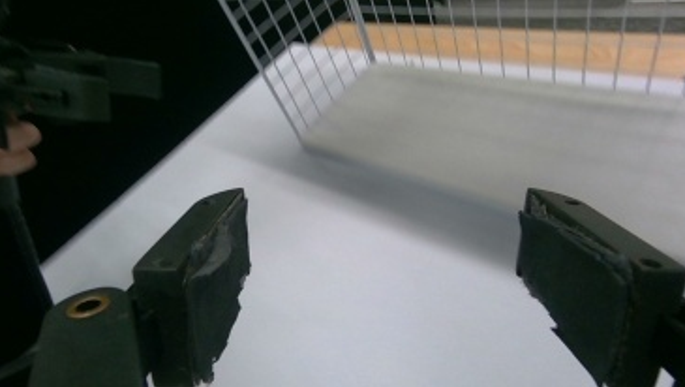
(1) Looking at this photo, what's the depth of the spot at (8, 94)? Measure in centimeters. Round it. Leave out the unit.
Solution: 21
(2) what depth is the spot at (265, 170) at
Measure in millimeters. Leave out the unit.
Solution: 485
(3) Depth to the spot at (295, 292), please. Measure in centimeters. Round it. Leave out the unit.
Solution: 36
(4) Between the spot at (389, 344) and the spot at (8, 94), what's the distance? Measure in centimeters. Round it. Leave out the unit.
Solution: 28
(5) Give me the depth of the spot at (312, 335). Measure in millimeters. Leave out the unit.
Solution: 325
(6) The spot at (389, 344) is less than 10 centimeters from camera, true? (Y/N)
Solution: N
